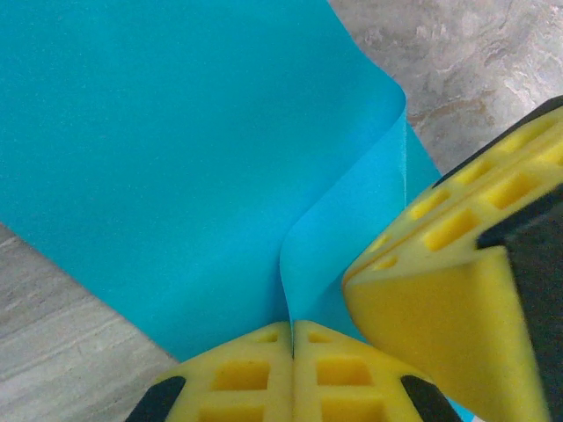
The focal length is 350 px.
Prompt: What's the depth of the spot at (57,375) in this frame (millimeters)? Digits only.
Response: 71

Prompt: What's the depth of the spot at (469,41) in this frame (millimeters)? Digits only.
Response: 131

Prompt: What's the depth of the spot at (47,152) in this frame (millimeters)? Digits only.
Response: 70

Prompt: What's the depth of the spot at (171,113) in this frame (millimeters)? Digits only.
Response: 81

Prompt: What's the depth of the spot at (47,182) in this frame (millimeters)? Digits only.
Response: 70

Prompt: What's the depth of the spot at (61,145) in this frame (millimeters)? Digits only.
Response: 71

